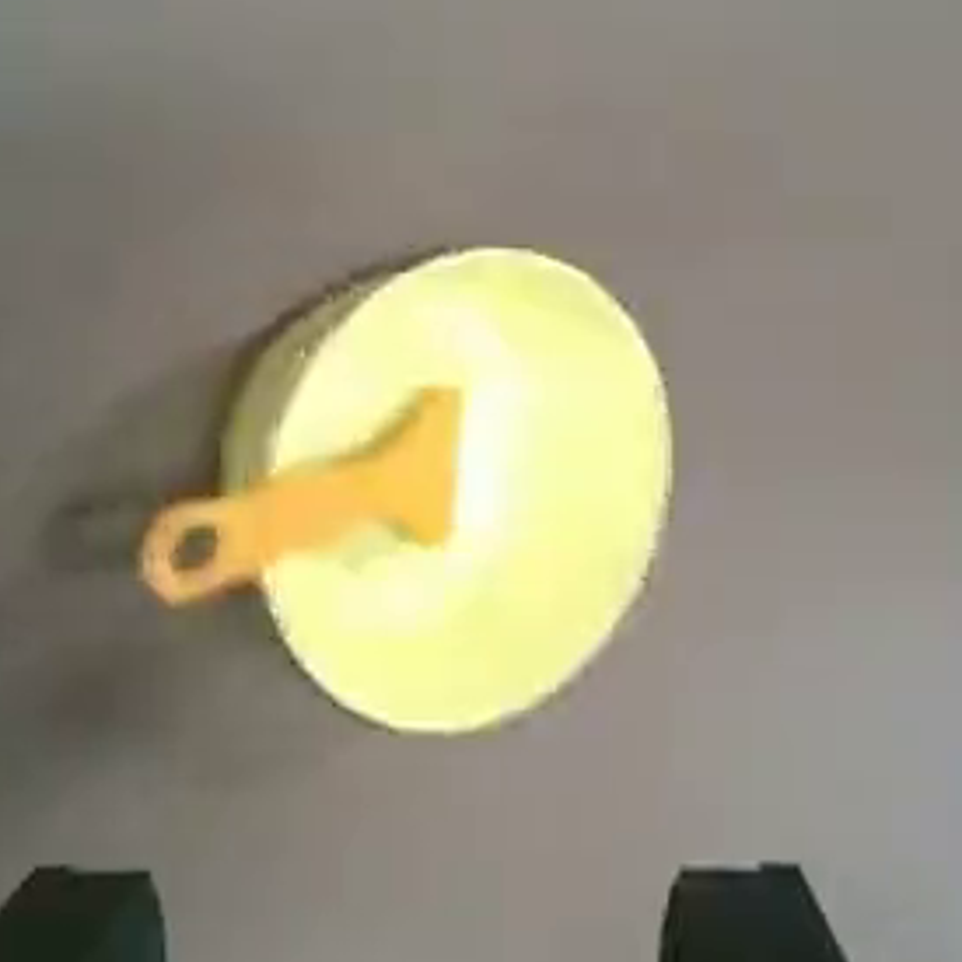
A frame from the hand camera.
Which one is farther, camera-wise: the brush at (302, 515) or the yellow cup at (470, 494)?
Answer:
the yellow cup
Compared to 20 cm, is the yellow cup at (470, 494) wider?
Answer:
no
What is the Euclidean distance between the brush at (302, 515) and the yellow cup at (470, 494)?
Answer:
approx. 8.3 cm
